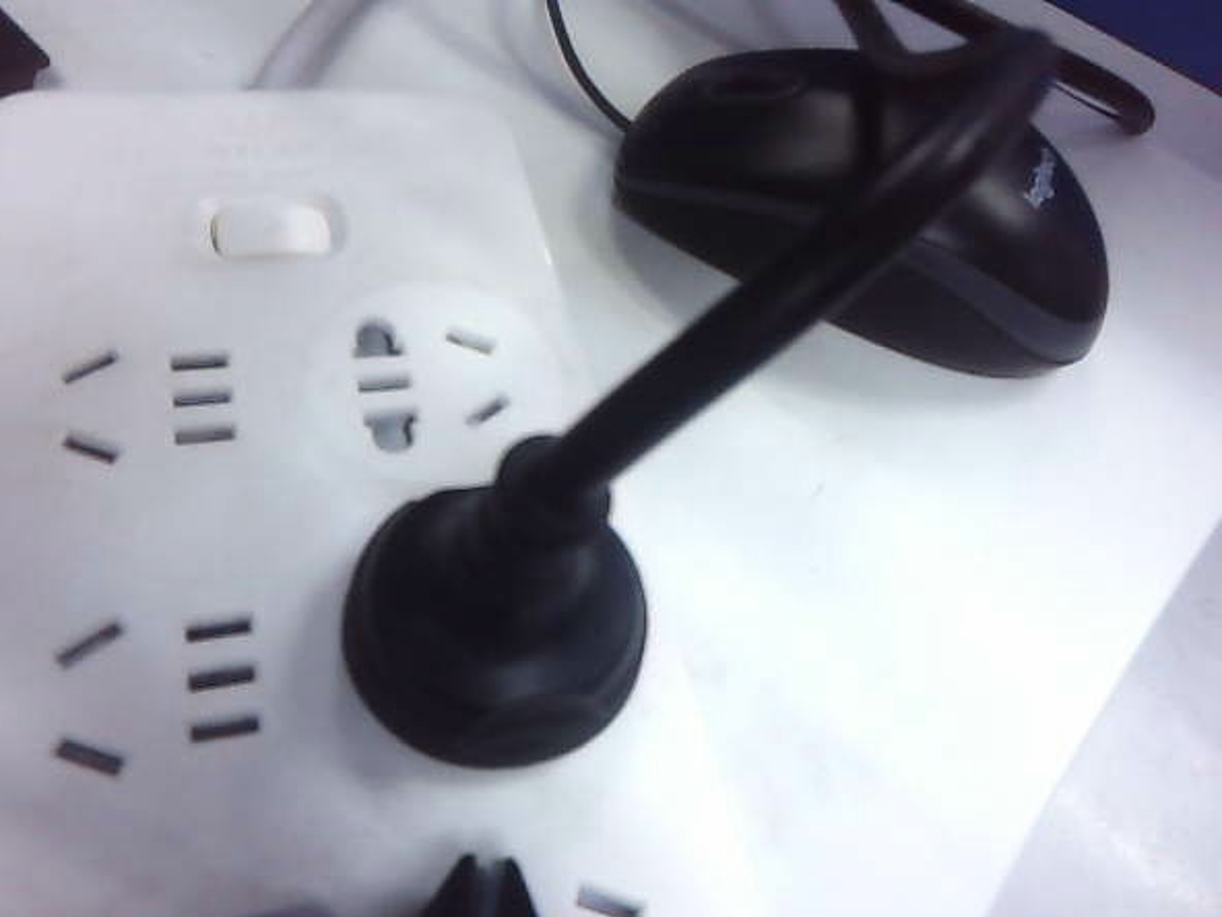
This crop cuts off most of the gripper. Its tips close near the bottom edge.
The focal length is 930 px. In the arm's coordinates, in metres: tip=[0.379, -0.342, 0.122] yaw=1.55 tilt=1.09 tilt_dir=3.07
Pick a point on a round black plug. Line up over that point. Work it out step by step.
Round black plug: pixel (494, 622)
Spot straight below the gripper: (485, 883)
Offset right in the image ≈ -0.001 m
Offset up in the image ≈ 0.022 m
Image right, in the arm's axes = (cos(yaw), sin(yaw)) = (cos(1.55), sin(1.55)) = (0.021, 1.000)
Image up, in the arm's axes = (-sin(yaw), cos(yaw)) = (-1.000, 0.021)
Move = offset right × image right + offset up × image up = -0.001 × (0.021, 1.000) + 0.022 × (-1.000, 0.021) = (-0.022, -0.001) m
Target = tip + move = (0.379, -0.342) + (-0.022, -0.001) = (0.357, -0.343) m
Distance to move = √((-0.022)² + (-0.001)²) = 0.022 m
Already lined up (within 0.02 m)? 0.022 ≥ 0.02, so no
